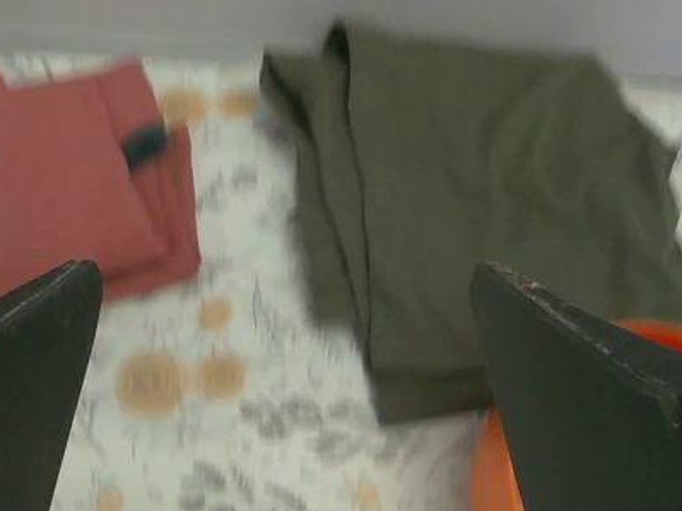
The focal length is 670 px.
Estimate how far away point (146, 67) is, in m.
0.518
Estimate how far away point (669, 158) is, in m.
0.445
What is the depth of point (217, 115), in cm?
49.3
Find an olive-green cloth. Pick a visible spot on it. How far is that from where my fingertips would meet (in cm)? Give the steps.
Where the fingertips would meet: pixel (284, 278), depth ≈ 14.9 cm
Olive-green cloth: pixel (450, 156), depth ≈ 44.4 cm
Forward = object depth − fingertip depth = 44.4 − 14.9 = 29.5 cm
Right of the fingertips ≈ 10.7 cm
Down from the fingertips ≈ -4.5 cm
Distance = √(forward² + right² + down²) = √(29.5² + 10.7² + (-4.5)²) = 31.7 cm
